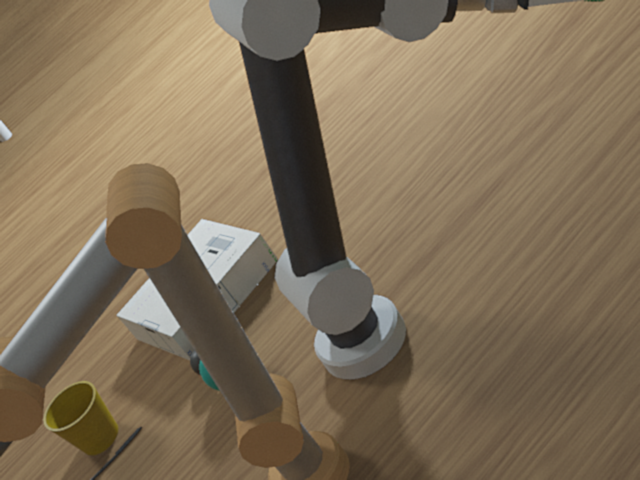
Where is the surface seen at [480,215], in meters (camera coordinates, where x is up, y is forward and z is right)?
(0.034, 1.613, 0.225)

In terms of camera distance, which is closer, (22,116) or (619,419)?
(619,419)

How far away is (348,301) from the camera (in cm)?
143.1

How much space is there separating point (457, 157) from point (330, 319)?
42.6cm

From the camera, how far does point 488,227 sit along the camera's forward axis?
1.587m

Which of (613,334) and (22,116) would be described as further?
(22,116)

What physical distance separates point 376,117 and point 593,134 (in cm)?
42.4

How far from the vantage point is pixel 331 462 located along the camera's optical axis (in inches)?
53.67

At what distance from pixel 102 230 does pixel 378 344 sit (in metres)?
0.464

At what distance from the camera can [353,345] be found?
58.56 inches

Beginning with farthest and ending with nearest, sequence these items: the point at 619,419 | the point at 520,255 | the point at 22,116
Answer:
1. the point at 22,116
2. the point at 520,255
3. the point at 619,419

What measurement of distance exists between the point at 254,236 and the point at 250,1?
577 millimetres

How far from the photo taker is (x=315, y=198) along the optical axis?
1367 millimetres

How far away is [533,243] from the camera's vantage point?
1520mm

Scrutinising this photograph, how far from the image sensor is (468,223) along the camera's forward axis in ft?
5.294

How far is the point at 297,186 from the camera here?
1354mm

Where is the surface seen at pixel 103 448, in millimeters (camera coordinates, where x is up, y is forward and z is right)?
(-296, 1635, -308)

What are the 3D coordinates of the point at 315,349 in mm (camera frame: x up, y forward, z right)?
(-145, 1527, -6)

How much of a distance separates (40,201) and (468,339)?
45.09 inches

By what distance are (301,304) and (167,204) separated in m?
0.347

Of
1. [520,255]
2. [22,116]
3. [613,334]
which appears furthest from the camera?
[22,116]

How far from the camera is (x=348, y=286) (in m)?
1.422
